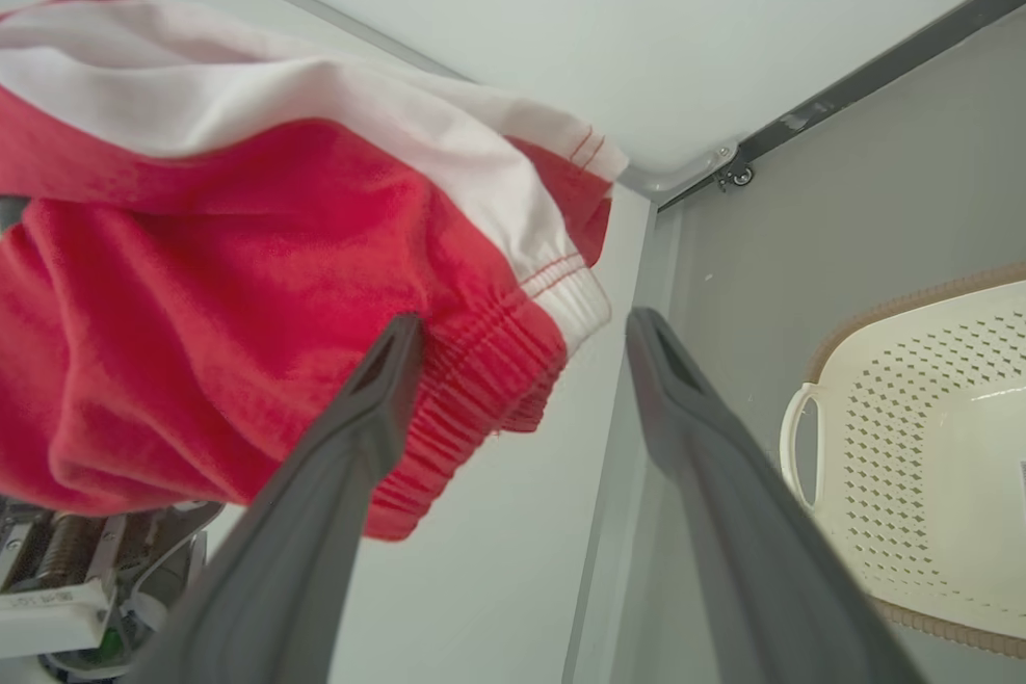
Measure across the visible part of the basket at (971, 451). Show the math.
Actual size ~ 25.6 cm
Opposite edges: (971, 279), (971, 643)
Size in the image = 643 - 279 = 364 px
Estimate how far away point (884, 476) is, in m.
0.48
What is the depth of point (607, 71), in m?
0.83
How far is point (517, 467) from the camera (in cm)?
88.1
